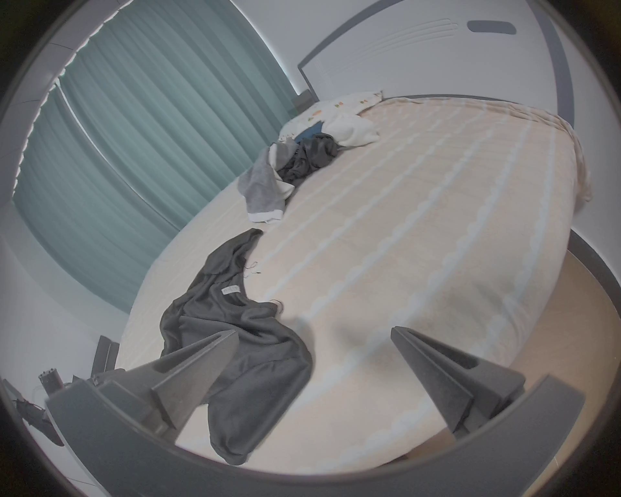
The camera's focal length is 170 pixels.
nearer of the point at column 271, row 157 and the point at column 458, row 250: the point at column 458, row 250
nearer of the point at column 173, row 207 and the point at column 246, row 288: the point at column 246, row 288
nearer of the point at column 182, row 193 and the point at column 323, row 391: the point at column 323, row 391
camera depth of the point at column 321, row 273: 22.9 cm
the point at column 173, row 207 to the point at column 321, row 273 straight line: 173.3 cm
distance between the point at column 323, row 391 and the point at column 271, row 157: 44.9 cm
